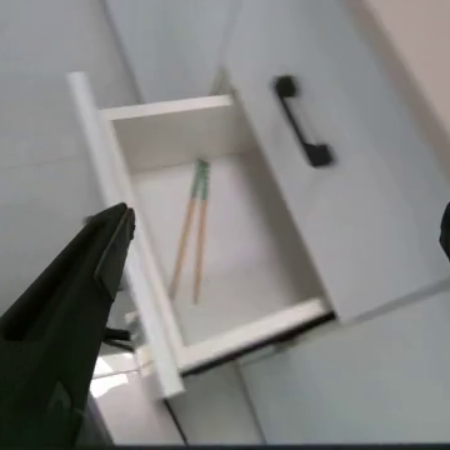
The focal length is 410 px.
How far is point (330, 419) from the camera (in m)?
0.54
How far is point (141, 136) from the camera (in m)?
0.56
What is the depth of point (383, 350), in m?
0.40
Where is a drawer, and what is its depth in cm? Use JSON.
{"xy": [260, 300], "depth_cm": 60.8}
